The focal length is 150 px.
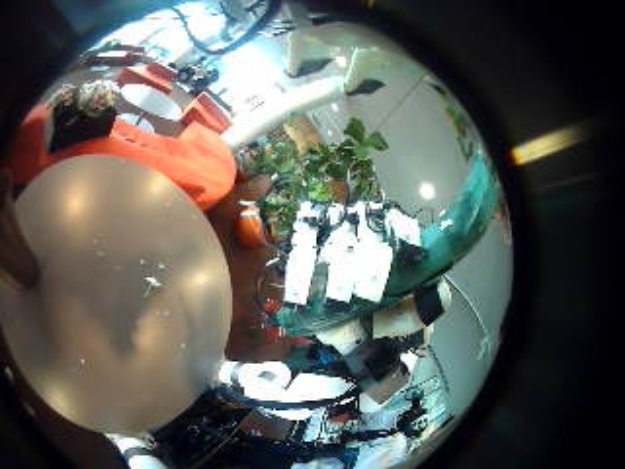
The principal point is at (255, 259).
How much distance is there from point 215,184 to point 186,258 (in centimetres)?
131.8

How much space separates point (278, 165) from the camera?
6.146 feet

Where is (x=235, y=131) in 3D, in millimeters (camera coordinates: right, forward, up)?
(-348, 2187, 2442)

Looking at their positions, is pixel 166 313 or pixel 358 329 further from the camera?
pixel 166 313

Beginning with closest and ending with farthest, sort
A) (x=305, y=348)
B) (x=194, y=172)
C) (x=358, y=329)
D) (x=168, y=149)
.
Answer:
(x=358, y=329)
(x=194, y=172)
(x=168, y=149)
(x=305, y=348)

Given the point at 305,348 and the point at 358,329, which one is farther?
the point at 305,348

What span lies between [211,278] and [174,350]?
0.310m

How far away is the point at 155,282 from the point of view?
387 mm

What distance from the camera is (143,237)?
0.394 meters

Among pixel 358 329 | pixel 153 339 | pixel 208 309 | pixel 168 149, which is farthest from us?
pixel 168 149

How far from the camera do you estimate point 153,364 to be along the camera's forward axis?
11.49 inches

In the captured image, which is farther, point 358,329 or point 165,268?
point 165,268

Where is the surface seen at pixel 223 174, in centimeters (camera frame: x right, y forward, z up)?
(-39.4, 172.7, 112.3)

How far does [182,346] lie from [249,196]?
3.232 meters

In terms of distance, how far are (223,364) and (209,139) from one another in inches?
102.79

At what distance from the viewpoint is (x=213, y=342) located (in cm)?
48.8

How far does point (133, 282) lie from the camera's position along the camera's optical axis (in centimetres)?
33.4

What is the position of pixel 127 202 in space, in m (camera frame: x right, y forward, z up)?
(-0.413, 0.364, 0.192)

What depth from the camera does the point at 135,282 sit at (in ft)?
1.114

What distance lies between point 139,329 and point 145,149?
91.1 cm

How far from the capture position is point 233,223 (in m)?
2.252

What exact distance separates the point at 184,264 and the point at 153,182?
0.358 metres

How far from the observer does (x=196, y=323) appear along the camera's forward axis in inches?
18.20
